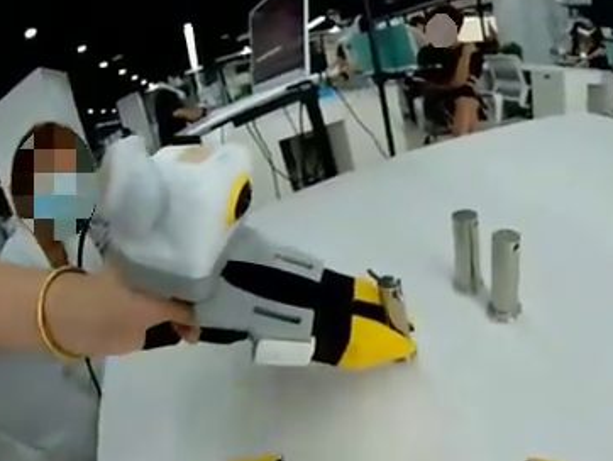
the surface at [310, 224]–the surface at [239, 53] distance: 4.886 metres
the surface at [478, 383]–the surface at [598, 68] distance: 4.483 metres
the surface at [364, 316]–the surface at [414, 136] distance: 2.430 metres
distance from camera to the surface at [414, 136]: 2.420 metres
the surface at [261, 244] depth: 0.230 metres
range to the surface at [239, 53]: 4.544 metres
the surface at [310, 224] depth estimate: 0.461 metres
